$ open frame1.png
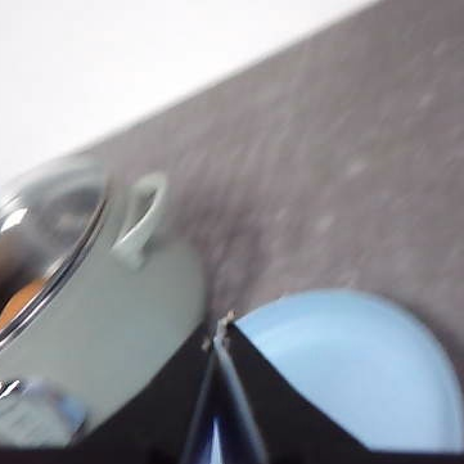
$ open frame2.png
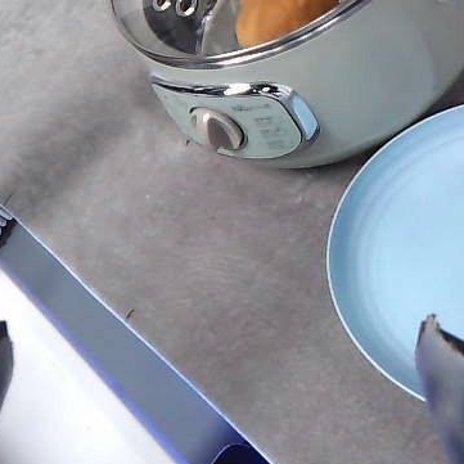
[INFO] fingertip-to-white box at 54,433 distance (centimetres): 34.9
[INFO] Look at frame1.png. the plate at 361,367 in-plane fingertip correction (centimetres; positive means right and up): +8.6, -13.0
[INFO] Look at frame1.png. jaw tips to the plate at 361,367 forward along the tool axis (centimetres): 17.4
